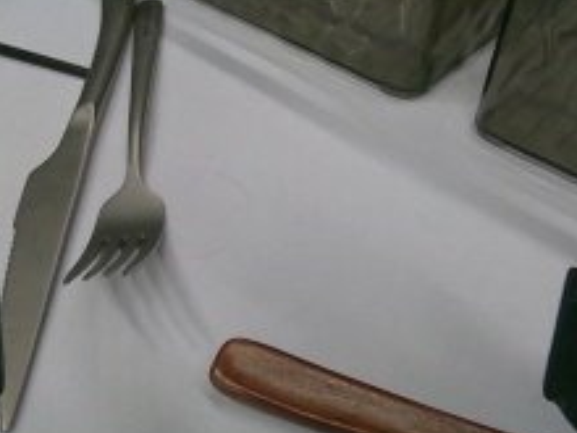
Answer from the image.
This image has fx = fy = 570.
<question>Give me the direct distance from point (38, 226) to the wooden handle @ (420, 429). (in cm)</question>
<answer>about 13.1 centimeters</answer>
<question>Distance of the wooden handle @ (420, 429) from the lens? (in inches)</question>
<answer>about 5.3 inches</answer>
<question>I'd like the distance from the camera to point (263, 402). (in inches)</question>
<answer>about 5.6 inches</answer>
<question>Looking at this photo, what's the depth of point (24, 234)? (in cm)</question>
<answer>about 17.9 centimeters</answer>
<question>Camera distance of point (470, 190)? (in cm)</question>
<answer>about 19.3 centimeters</answer>
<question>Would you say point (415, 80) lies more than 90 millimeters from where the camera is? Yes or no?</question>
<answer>yes</answer>
